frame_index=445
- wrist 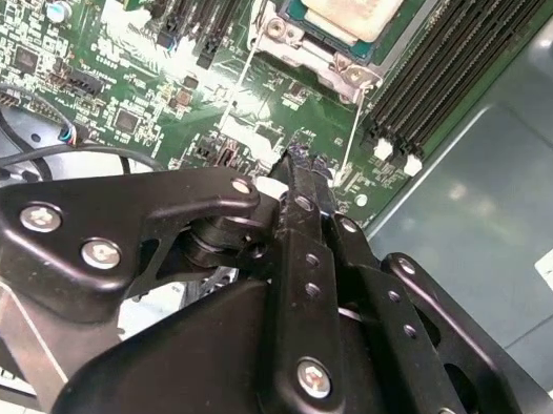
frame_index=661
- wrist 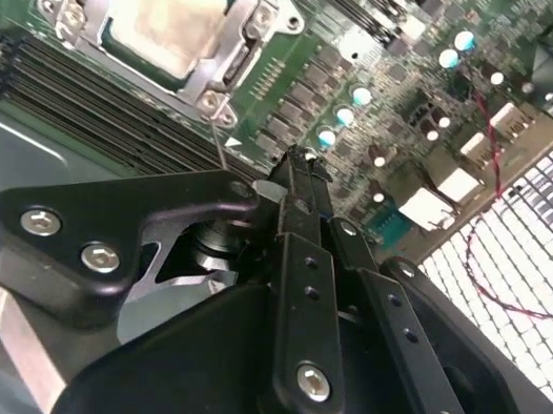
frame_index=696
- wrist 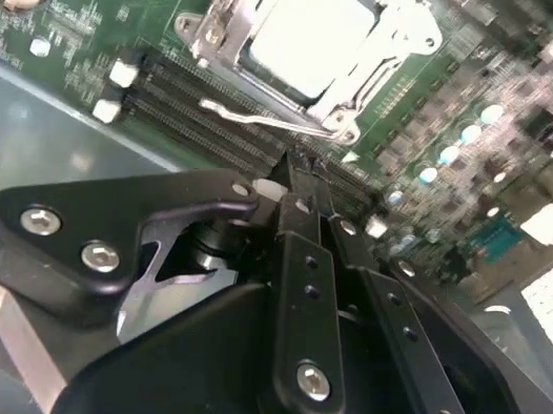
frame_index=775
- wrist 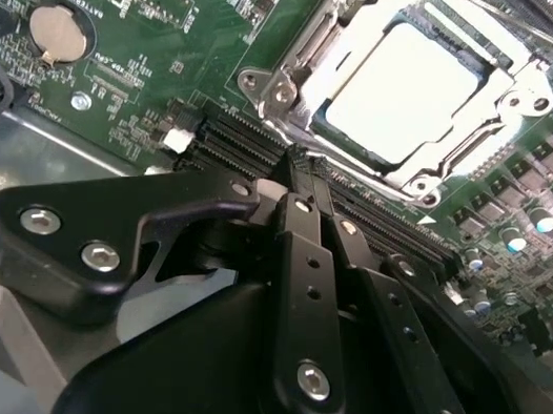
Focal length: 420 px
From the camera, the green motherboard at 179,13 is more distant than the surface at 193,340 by 75 mm.
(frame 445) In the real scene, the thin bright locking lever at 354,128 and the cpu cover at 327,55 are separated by 46 mm, point to point.
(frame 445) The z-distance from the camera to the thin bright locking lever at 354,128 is 235 mm.
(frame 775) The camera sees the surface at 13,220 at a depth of 67 mm.
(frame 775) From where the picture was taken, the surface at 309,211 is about 122 mm away.
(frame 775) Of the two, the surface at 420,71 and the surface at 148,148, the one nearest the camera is the surface at 420,71.
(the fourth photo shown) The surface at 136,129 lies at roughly 173 mm from the camera.
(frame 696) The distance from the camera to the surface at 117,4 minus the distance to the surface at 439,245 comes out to -73 mm.
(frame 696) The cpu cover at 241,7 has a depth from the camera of 172 mm.
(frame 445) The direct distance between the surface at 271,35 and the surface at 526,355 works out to 168 mm.
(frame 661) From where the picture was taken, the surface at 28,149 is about 208 mm away.
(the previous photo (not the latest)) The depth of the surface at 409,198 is 231 mm.
